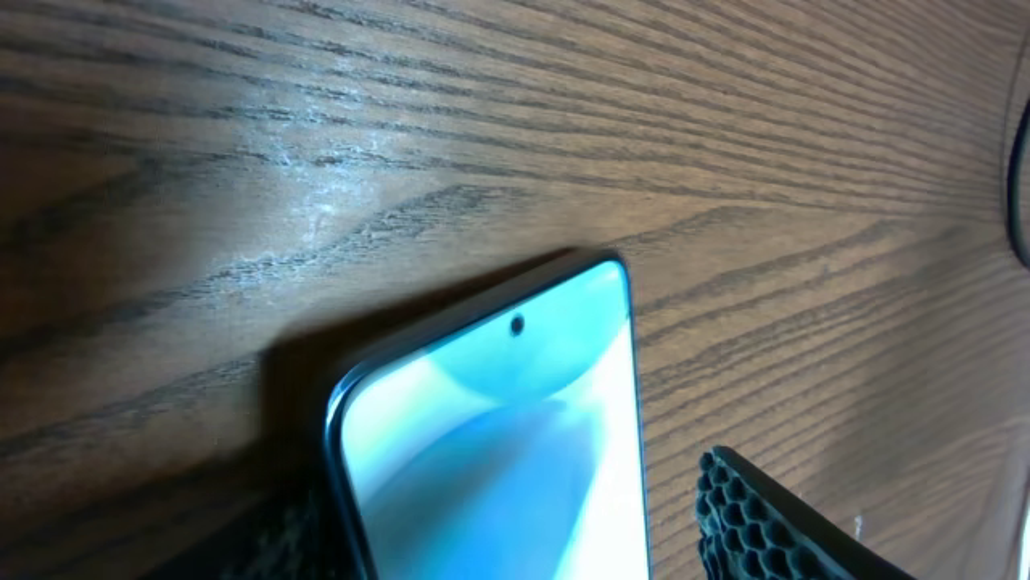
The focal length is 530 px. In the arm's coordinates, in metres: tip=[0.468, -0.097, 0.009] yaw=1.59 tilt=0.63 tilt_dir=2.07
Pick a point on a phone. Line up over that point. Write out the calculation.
Phone: pixel (485, 451)
Going straight down, the gripper lands at: (507, 473)
Error right in the image ≈ -0.005 m
Error up in the image ≈ 0.005 m
Image right, in the arm's axes = (cos(yaw), sin(yaw)) = (cos(1.59), sin(1.59)) = (-0.019, 1.000)
Image up, in the arm's axes = (-sin(yaw), cos(yaw)) = (-1.000, -0.019)
Move = error right * image right + error up * image up = -0.005 * (-0.019, 1.000) + 0.005 * (-1.000, -0.019) = (-0.005, -0.005) m
New position = tip + move = (0.468, -0.097) + (-0.005, -0.005) = (0.463, -0.102) m
Distance to move = sqrt((-0.005)^2 + (-0.005)^2) = 0.007 m
Lined up before moving (within 0.02 m)? 0.007 < 0.02, so yes
